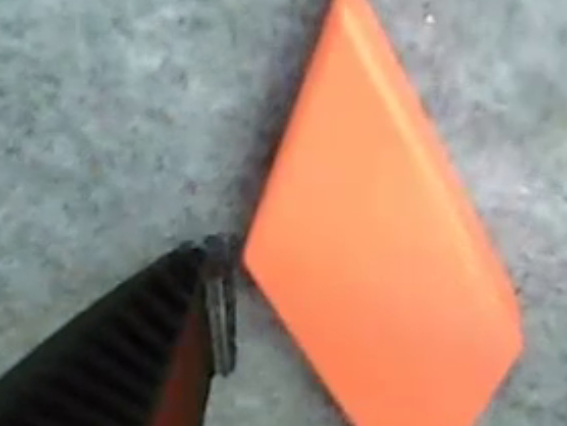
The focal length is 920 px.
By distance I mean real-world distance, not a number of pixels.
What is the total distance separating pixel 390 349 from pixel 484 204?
0.020 meters

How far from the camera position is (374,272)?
10.5 cm

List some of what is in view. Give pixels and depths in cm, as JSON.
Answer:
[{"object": "orange parallelogram", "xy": [382, 251], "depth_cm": 10.3}]

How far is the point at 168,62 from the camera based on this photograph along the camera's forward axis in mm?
103

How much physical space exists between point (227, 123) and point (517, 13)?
35 mm

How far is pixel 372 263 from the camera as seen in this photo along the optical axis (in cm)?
10.4

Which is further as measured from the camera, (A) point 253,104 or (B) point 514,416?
(B) point 514,416

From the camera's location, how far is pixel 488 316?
0.355 feet

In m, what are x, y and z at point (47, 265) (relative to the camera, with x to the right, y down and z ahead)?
(-0.031, 0.007, 0.122)

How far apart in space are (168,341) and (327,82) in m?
0.036

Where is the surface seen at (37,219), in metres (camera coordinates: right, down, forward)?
(-0.031, 0.001, 0.118)

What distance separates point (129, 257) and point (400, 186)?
0.040 meters

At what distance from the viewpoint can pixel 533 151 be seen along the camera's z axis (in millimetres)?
105

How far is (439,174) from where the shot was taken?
0.101 meters

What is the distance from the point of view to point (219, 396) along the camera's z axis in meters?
0.133

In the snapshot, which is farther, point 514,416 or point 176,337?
point 514,416

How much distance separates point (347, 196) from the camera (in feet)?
0.327
